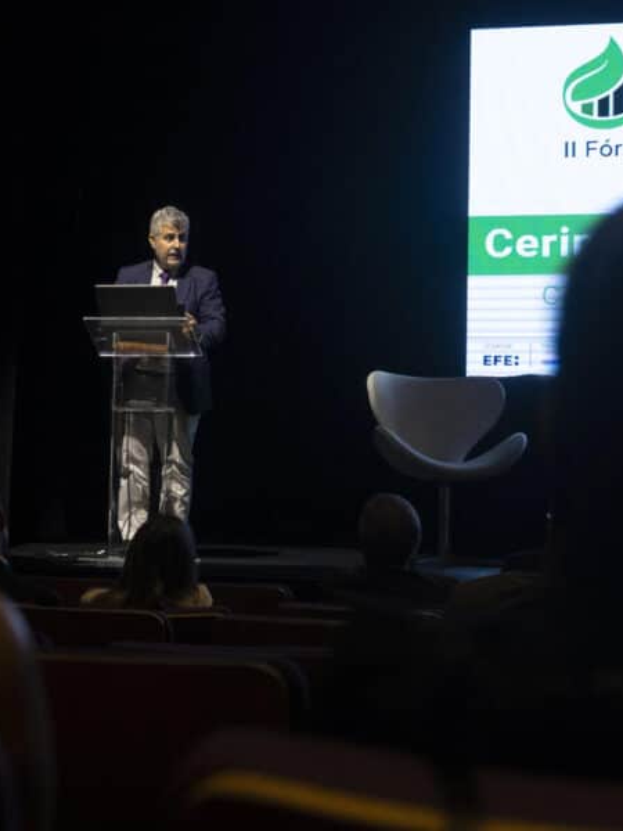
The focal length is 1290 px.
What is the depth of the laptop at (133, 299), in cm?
499.2
